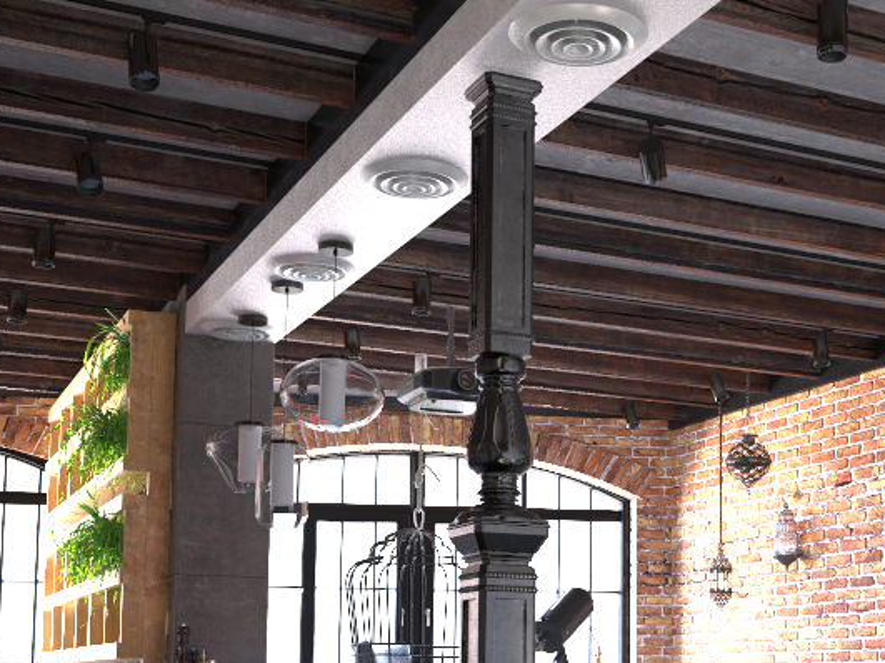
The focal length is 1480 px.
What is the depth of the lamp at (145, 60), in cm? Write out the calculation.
Edges: (144, 19), (148, 92)
Physical size ~ 20.3 cm
Apparent size = sqrt((148 - 144)**2 + (92 - 19)**2) = 73 px
Distance = focal length * physical size / apparent size = 1480 * 20.3 / 73 = 411.6 cm
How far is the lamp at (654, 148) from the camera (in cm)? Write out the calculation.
Edges: (648, 120), (659, 183)
Physical size ~ 21.0 cm
Apparent size = sqrt((659 - 648)**2 + (183 - 120)**2) = 64 px
Distance = focal length * physical size / apparent size = 1480 * 21.0 / 64 = 485.6 cm
